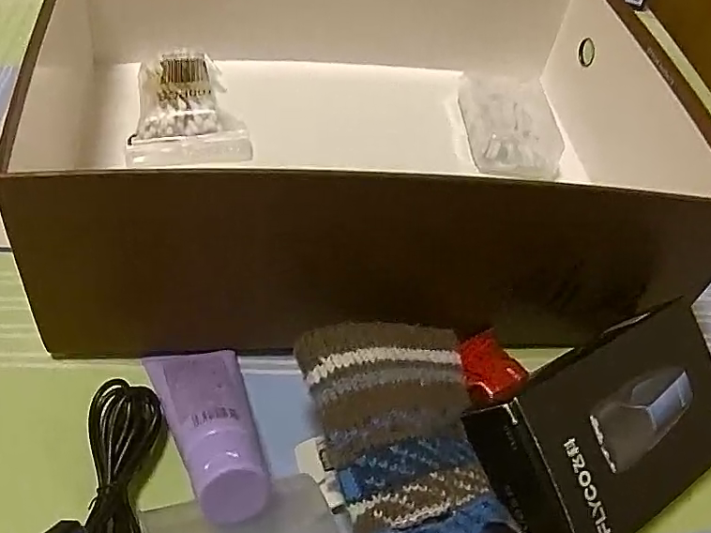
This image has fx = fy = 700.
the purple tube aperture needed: 1.3 inches.
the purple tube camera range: 11.5 inches.
